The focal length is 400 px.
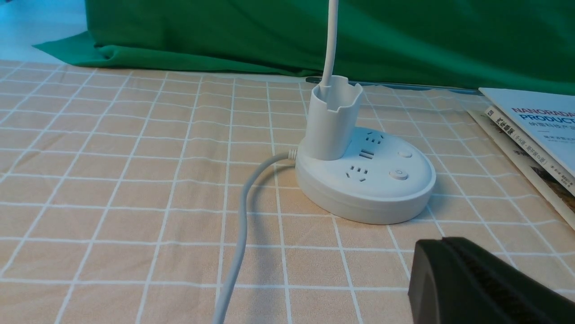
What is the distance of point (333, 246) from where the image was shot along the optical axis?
33.3 cm

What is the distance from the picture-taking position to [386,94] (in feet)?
2.018

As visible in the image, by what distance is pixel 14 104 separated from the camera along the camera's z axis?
18.64 inches

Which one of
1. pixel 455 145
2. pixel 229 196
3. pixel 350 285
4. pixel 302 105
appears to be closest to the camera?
pixel 350 285

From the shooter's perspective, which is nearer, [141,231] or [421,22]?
[141,231]

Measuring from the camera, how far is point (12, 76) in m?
0.533

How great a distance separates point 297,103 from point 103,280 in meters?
0.349

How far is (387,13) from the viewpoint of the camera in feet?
1.969

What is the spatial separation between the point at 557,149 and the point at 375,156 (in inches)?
7.52

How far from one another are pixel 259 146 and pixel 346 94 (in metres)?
0.113

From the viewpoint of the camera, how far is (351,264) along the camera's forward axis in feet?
1.047

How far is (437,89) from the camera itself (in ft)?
2.133

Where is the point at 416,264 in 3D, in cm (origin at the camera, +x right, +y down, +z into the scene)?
(3.6, 2.7, 11.4)

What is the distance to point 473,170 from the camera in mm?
456

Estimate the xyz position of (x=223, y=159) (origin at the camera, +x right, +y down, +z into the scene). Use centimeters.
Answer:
(-6.8, -0.7, 42.2)

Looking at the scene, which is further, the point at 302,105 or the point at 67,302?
the point at 302,105

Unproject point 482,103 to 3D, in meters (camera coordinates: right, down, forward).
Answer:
(0.295, -0.097, 0.622)

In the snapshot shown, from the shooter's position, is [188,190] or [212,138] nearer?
[188,190]

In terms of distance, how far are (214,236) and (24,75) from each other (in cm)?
40.1

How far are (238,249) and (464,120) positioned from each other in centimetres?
39.8

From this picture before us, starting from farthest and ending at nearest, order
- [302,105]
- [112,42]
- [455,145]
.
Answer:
[112,42] > [302,105] > [455,145]

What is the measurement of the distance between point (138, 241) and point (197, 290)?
0.069 m

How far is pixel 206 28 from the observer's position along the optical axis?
608mm
